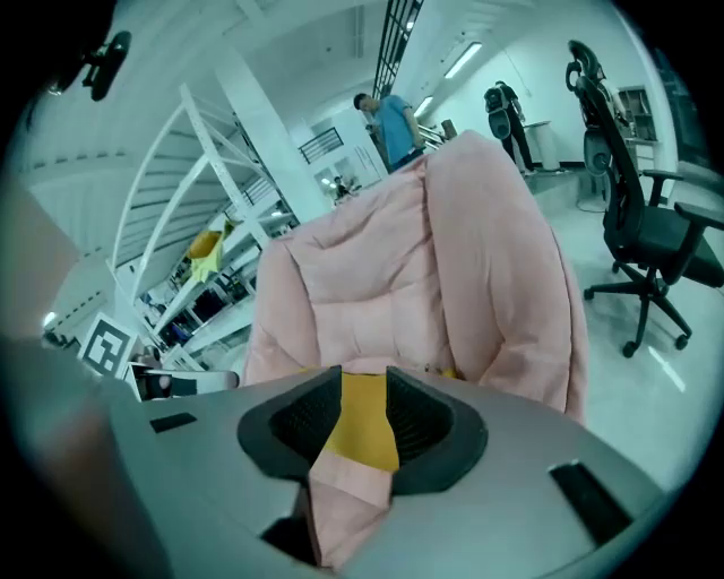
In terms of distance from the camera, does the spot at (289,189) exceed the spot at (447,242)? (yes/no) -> Yes
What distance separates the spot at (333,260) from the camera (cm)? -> About 36.6 cm
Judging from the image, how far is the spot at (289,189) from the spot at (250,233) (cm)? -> About 46.8 cm
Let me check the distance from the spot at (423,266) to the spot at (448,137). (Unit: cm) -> About 353.1 cm
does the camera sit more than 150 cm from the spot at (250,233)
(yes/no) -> No
